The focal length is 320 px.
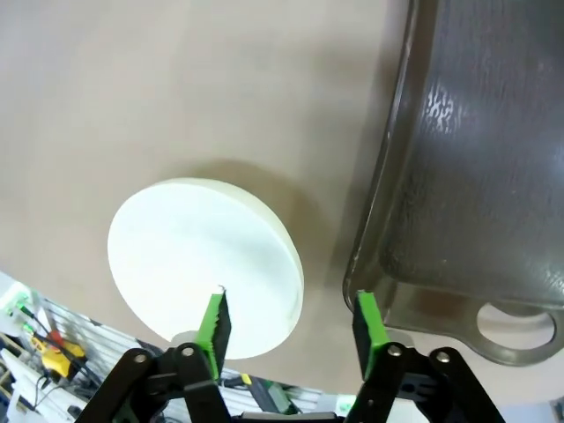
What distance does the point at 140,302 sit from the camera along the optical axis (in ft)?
0.577

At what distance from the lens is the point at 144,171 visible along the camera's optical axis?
0.637 ft

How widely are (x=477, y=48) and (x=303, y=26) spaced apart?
0.092 meters

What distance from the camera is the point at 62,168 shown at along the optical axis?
0.672 feet

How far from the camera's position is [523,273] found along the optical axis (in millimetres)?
176

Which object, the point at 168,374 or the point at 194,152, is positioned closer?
the point at 168,374

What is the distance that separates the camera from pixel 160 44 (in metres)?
0.158

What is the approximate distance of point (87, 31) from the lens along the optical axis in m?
0.157

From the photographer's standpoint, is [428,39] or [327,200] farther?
[327,200]

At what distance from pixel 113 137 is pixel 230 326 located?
145 millimetres

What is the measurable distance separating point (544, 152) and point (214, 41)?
200 millimetres

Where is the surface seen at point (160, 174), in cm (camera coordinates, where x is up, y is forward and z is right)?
(2.8, 19.3, -8.0)

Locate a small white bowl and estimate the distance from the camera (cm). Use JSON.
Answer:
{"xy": [204, 265], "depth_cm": 16.2}

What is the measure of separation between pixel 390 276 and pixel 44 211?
0.286 metres

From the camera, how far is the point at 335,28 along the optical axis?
0.467ft

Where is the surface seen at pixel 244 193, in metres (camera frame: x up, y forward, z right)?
(0.012, 0.153, -0.020)

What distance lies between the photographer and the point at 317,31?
145 mm
